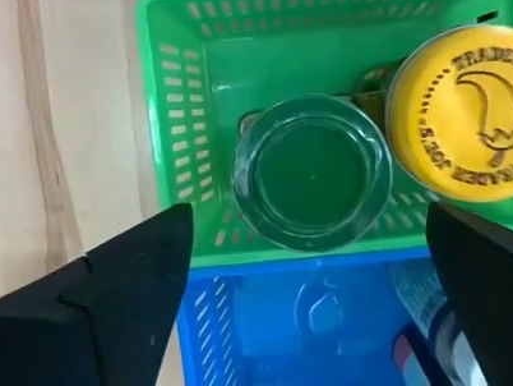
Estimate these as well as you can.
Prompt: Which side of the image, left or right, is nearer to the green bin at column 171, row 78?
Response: left

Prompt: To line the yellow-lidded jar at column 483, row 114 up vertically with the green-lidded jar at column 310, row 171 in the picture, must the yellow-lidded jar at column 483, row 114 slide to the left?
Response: yes

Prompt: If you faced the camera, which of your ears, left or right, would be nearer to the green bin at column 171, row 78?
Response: right

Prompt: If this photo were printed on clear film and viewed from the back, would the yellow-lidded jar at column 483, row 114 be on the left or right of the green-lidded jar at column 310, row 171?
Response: left

